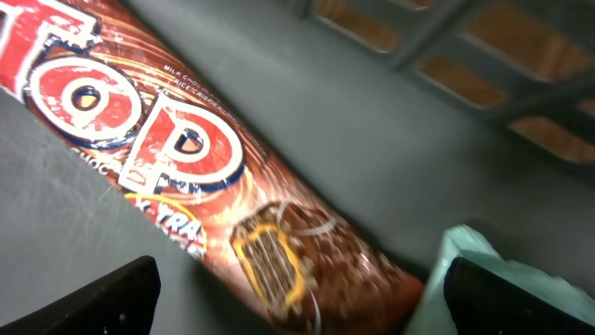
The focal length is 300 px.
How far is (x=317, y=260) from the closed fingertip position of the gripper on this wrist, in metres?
0.008

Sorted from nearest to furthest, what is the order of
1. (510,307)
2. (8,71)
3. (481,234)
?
(510,307), (8,71), (481,234)

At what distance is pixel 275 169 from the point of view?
10.0 centimetres

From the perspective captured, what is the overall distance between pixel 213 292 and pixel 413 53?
0.109 metres

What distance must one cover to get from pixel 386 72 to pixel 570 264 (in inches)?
4.17

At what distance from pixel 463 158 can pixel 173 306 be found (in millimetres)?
123

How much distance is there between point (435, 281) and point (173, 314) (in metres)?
0.095

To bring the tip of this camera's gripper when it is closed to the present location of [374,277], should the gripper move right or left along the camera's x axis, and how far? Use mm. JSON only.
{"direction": "right", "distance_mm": 26}

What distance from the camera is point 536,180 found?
0.384ft

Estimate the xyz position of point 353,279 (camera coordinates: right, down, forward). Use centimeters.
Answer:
(1.8, 3.7, 9.9)

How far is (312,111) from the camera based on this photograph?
114 mm

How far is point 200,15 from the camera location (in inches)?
4.34

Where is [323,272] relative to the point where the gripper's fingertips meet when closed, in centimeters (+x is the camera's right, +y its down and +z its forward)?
(0.9, -0.1, 0.1)

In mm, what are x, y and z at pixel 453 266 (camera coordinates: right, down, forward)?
(47, 30, 92)

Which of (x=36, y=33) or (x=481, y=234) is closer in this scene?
(x=36, y=33)

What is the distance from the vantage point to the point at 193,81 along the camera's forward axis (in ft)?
0.327

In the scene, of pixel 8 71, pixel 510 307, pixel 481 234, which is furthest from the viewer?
pixel 481 234

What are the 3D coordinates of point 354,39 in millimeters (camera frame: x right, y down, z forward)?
(19, -44, 104)

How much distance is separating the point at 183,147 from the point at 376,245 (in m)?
0.077

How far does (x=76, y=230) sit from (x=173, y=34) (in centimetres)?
7.9

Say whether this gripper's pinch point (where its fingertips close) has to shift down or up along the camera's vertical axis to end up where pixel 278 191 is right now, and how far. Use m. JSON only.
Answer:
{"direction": "up", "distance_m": 0.026}

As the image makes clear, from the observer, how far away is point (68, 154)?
0.107m

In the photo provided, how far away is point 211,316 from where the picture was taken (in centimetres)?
11.0

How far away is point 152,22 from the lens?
11.0 centimetres

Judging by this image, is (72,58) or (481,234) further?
(481,234)

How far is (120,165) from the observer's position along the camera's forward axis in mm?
90
